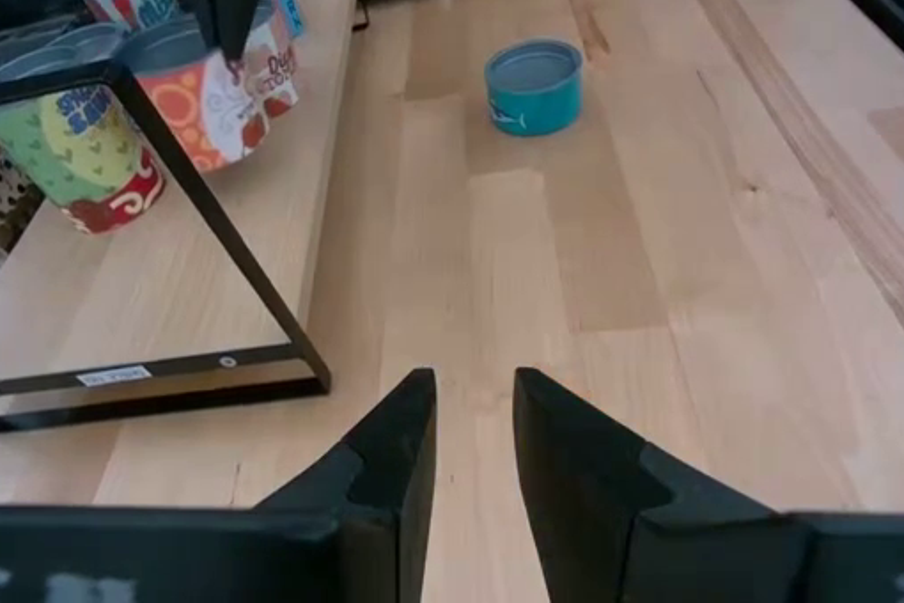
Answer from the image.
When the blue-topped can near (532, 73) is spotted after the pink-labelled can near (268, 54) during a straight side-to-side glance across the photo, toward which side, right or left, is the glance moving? Right
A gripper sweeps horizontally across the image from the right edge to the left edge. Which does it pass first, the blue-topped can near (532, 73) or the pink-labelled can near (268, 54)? The blue-topped can
